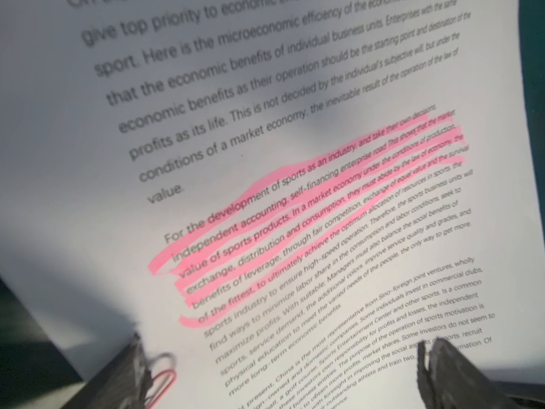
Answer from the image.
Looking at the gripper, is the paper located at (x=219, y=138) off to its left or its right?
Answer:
My answer: left.
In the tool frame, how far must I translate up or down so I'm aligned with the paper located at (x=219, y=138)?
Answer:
You'd move 55 mm up.
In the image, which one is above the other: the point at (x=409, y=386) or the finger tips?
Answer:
In the image, the finger tips are above the point at (x=409, y=386).
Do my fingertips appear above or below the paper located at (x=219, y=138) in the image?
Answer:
The fingertips appear below the paper located at (x=219, y=138) in the image.
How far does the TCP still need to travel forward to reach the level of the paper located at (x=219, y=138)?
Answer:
Approximately 22 mm.
